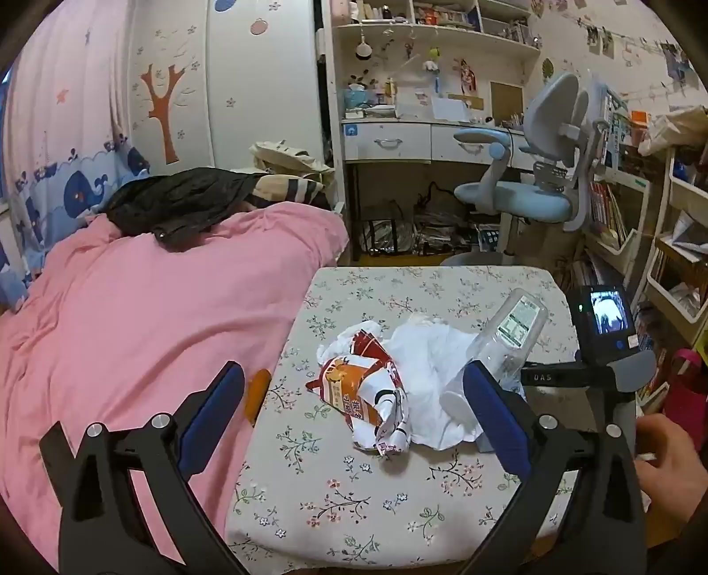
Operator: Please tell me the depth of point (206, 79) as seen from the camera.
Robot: 93.7 centimeters
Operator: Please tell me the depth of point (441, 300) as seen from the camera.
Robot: 45.8 centimeters
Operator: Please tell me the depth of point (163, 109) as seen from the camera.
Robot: 98.5 centimeters
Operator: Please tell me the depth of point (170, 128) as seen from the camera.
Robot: 105.0 centimeters
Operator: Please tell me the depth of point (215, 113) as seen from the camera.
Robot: 104.9 centimeters
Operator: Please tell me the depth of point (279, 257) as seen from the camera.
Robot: 54.7 centimeters
